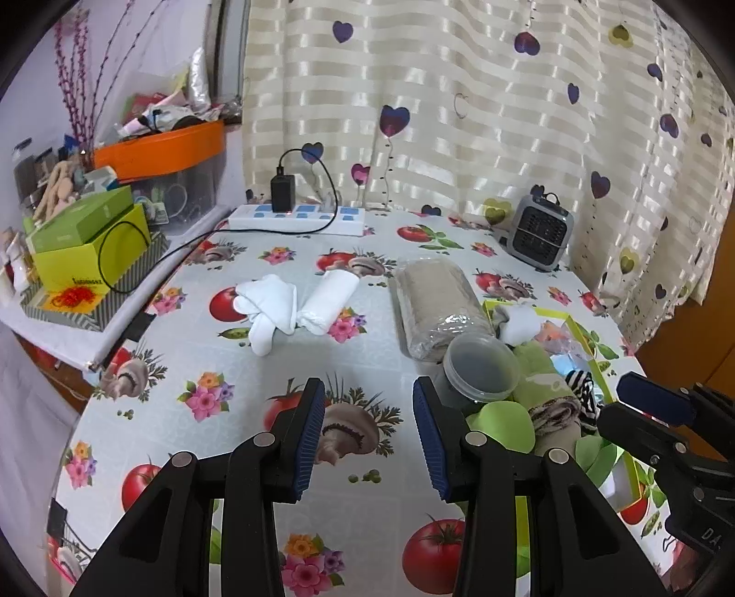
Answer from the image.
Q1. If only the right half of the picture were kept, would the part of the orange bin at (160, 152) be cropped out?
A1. yes

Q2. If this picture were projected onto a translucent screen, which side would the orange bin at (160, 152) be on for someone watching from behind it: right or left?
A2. right

